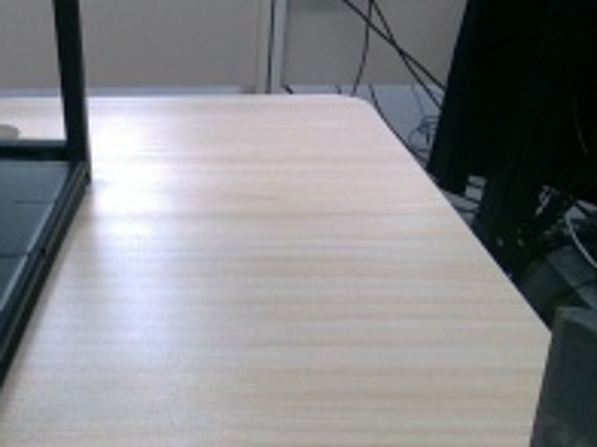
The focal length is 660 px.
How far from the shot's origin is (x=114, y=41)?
35.17 inches

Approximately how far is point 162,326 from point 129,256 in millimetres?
28

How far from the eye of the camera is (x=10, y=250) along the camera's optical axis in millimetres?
122

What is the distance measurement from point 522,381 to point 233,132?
0.428ft

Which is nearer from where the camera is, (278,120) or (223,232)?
(223,232)

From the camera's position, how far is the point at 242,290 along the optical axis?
0.129 m

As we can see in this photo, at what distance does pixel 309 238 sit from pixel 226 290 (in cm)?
2.9

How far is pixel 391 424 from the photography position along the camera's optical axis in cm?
9.9

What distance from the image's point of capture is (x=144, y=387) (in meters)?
0.100

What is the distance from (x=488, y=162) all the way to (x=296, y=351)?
689 millimetres

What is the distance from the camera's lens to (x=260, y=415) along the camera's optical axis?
97mm

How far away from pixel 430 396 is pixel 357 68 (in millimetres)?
917

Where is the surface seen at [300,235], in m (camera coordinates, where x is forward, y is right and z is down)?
(0.153, 0.000, 0.003)

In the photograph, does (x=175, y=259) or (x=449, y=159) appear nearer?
(x=175, y=259)

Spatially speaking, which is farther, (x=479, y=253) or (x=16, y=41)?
(x=16, y=41)

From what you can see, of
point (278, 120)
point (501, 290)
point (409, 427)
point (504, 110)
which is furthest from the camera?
point (504, 110)

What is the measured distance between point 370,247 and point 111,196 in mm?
66

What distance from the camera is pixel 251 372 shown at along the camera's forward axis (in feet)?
0.349

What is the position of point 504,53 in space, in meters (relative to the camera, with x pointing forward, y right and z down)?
(0.716, 0.195, -0.165)

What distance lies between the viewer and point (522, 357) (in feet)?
0.386

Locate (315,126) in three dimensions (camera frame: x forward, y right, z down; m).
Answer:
(0.226, 0.004, -0.031)

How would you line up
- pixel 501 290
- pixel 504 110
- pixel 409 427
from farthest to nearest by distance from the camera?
pixel 504 110
pixel 501 290
pixel 409 427

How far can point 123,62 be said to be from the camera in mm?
909
